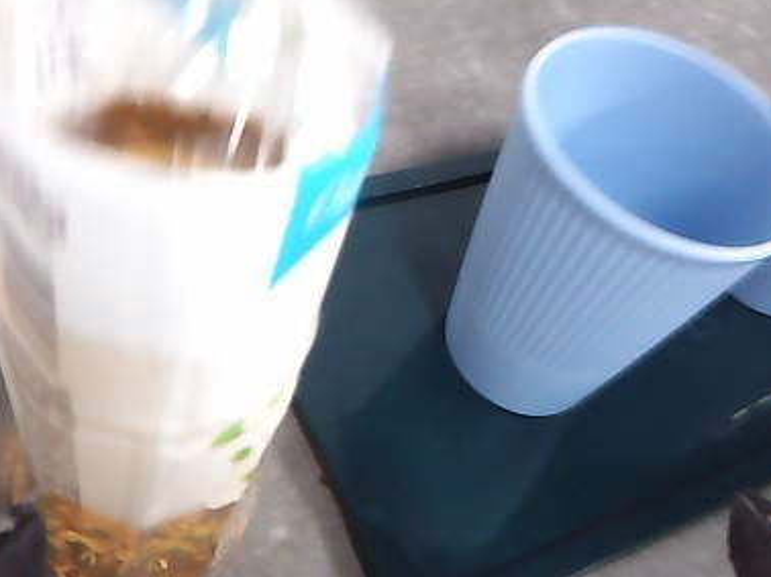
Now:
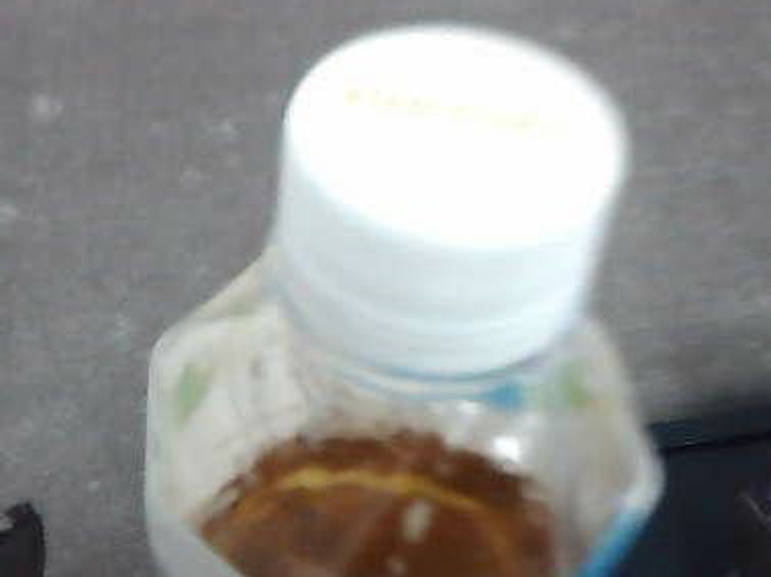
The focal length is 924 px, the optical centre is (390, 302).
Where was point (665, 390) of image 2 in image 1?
[396, 146]
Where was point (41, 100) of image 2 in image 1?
out of view
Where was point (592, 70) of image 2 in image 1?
out of view
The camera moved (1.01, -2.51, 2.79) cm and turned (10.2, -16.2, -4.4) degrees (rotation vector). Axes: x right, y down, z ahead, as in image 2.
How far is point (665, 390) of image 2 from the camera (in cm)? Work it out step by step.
In image 1: (396, 146)
Lens distortion: small
Without the rotation = (396, 146) rotated by (-10.2, 16.2, 4.4) degrees = (670, 321)
Disparity in y = 321 - 390 = -69 px
Pixels from centre = 321 - 302 = 19 px
Depth = (focal length · move down - pixels from centre · move ahead) / disparity = (924 · (-2.51) - 19 · 2.79) / (-69) = (-2319.24 - 53.01) / (-69) = -2372.25 / (-69) = 34.4 cm
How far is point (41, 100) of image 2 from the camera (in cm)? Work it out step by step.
In image 1: out of view, so can't triangulate
Depth by eye ≈ 44.2 cm
